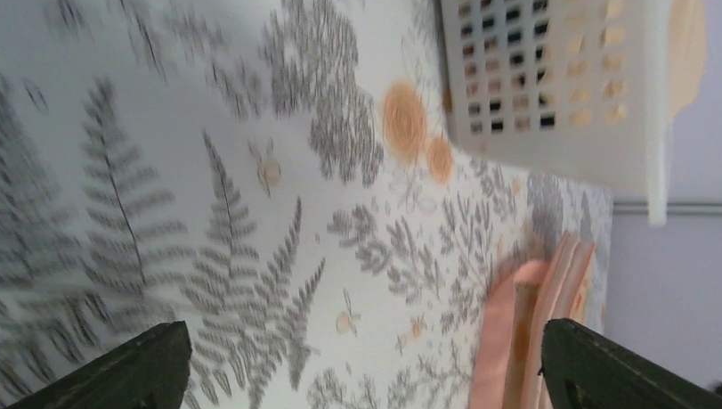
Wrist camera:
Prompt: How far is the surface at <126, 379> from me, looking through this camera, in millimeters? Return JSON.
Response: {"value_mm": 71}

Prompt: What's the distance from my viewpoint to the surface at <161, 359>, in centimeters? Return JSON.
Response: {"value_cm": 8.3}

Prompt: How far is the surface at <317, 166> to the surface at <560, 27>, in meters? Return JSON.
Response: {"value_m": 0.124}

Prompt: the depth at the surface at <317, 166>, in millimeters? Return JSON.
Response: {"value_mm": 153}

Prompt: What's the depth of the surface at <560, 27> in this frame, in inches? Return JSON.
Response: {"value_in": 6.7}

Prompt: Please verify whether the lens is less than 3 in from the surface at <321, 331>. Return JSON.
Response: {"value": false}

